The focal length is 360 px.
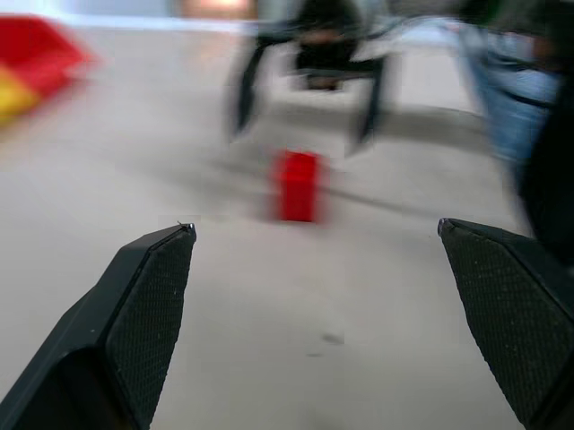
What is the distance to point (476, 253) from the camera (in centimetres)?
8.4

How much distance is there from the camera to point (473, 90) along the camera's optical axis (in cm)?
44.9

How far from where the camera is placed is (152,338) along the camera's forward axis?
0.070 metres

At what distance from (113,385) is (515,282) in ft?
0.250

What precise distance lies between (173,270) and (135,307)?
20 mm

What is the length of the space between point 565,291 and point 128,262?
81mm

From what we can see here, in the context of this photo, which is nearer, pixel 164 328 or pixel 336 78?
pixel 164 328

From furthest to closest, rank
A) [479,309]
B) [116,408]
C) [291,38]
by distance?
[291,38], [479,309], [116,408]

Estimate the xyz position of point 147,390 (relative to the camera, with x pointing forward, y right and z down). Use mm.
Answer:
(68, -27, 34)

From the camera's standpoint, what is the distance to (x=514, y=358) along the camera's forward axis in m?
0.070

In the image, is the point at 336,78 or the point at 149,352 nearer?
the point at 149,352

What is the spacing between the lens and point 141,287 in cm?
6.6

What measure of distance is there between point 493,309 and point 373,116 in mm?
191

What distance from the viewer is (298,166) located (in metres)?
0.243

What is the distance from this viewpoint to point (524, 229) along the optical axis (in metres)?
0.248

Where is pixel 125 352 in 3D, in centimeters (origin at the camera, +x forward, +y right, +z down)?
(6.0, -2.8, 2.4)

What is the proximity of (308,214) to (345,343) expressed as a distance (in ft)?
0.329

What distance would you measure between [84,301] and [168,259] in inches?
0.83

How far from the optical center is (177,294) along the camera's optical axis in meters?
0.086

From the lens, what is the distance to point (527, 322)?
0.215 ft

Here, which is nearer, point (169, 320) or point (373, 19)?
point (169, 320)

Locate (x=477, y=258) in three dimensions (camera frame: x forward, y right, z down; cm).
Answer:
(8.3, 4.5, 1.0)

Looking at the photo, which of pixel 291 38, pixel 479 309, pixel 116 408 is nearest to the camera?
pixel 116 408
